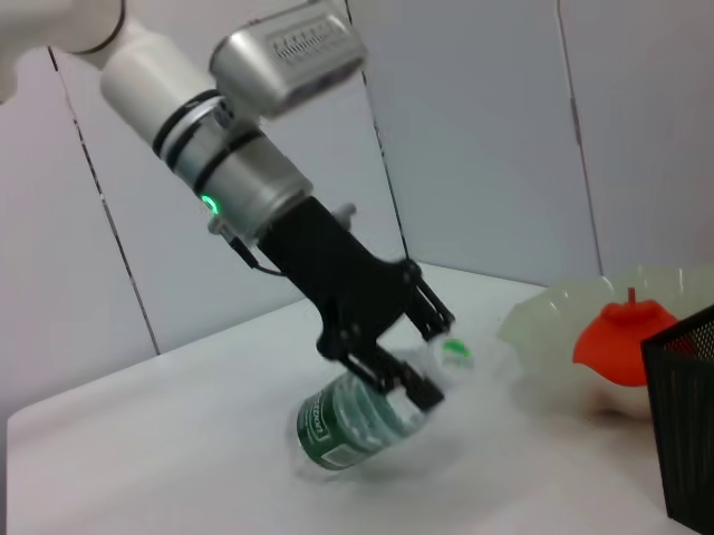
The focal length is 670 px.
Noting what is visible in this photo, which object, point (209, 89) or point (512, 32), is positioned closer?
point (209, 89)

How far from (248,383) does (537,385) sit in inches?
12.56

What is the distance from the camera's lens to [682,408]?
1.150 ft

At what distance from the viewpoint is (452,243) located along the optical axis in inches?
37.37

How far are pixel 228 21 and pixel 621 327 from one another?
2.168 feet

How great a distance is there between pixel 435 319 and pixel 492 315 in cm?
33.2

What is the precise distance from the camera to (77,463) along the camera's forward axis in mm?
652

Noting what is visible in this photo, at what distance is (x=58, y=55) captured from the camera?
82.7 cm

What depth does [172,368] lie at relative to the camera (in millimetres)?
854

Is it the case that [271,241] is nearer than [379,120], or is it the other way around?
[271,241]

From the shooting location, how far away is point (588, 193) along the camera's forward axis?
2.268ft

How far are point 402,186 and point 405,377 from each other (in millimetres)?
631

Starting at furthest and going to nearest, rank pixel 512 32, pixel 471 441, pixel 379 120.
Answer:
pixel 379 120
pixel 512 32
pixel 471 441

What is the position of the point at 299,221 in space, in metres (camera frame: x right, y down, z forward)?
(-0.039, -0.029, 0.404)

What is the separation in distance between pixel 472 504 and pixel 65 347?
634mm

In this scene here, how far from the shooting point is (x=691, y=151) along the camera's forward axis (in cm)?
57.3

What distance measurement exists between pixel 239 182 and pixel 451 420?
0.904ft

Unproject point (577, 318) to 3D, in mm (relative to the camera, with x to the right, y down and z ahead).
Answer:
(191, 44, 609)

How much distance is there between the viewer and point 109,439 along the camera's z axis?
2.257ft

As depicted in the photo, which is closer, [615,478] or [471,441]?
[615,478]

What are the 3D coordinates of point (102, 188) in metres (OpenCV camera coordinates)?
(-0.337, -0.104, 0.875)

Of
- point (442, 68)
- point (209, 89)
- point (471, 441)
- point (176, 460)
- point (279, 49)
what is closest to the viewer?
point (279, 49)

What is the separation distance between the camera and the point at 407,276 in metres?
0.408
